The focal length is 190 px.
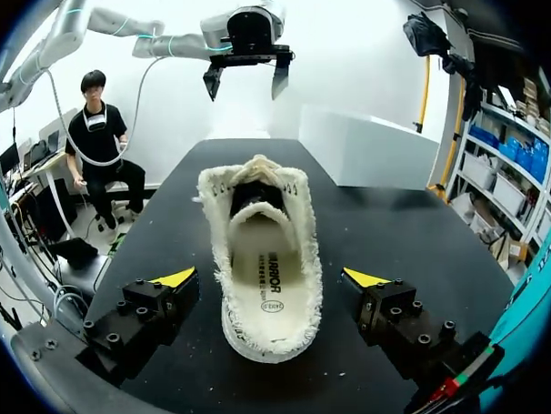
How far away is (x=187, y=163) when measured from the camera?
44.3 centimetres

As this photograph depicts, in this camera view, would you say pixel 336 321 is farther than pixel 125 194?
No

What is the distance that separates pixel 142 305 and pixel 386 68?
1904 millimetres

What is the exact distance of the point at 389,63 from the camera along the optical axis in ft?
3.546

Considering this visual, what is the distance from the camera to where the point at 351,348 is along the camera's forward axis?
12.1cm

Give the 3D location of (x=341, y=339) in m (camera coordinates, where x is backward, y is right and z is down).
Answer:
(-0.128, 0.057, 0.114)

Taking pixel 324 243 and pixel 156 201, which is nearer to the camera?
pixel 324 243

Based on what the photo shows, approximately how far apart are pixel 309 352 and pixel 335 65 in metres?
1.615

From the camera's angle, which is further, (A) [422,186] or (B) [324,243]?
(A) [422,186]

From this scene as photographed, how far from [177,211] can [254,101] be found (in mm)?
1273

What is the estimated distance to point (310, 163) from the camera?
474 millimetres

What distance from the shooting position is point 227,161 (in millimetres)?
458

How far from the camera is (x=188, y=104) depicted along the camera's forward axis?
3.967 ft

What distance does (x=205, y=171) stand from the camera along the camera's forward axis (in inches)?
5.63

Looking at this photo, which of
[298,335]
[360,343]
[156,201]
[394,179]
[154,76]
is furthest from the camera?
[154,76]

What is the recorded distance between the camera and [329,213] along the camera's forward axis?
0.954 feet

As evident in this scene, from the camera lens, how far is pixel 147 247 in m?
0.200

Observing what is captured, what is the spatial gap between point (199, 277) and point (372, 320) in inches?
6.48

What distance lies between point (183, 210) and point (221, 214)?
16.0 centimetres

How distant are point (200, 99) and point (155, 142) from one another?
0.555 meters

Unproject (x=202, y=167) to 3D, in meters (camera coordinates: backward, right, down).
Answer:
(-0.419, -0.170, -0.091)

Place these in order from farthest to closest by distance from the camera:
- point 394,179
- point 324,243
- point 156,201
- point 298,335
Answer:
1. point 394,179
2. point 156,201
3. point 324,243
4. point 298,335

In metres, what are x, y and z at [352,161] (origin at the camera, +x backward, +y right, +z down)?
(-0.348, 0.151, -0.089)
